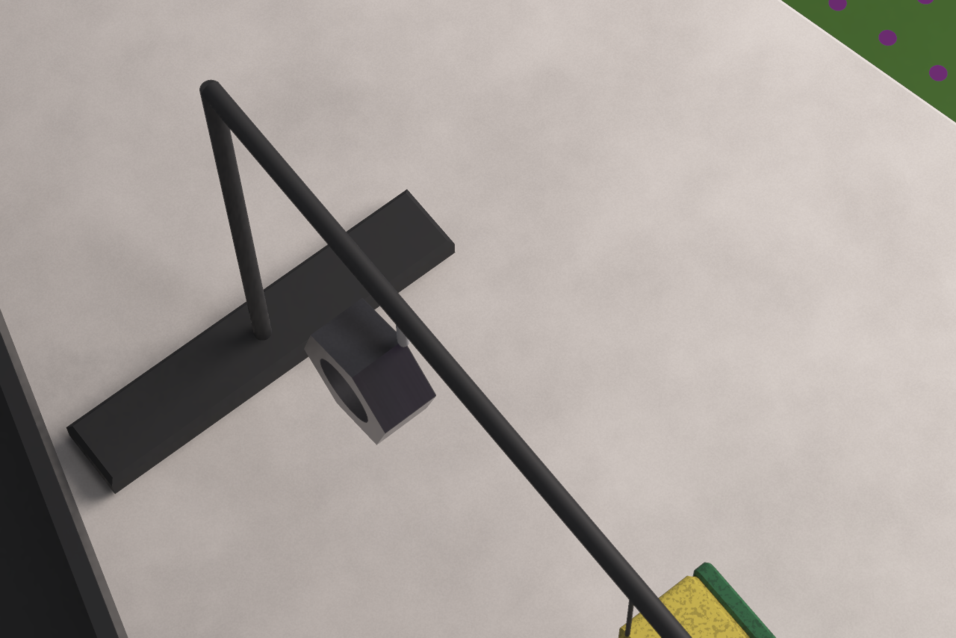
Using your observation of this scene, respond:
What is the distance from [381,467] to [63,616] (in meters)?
0.129

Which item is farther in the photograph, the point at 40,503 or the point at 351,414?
the point at 40,503

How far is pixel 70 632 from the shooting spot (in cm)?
96.5

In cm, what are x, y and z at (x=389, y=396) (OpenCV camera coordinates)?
(-2.7, 2.4, 82.1)

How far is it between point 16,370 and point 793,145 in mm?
346

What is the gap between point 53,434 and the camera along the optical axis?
1.000 m

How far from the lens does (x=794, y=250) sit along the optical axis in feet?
3.372

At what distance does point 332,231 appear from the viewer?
31.82 inches

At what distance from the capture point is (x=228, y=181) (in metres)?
0.883

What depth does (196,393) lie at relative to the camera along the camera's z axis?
994mm

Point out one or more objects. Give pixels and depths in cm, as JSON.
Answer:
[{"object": "nut", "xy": [369, 371], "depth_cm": 81.6}]

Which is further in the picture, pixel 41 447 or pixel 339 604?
pixel 339 604

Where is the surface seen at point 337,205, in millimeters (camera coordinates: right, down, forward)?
(-55, -44, 1038)

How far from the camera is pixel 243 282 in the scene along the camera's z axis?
0.957 metres

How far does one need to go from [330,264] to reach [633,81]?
0.146m

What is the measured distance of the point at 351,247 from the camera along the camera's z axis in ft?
2.644

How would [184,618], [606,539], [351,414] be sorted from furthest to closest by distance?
1. [184,618]
2. [351,414]
3. [606,539]

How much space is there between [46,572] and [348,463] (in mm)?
118
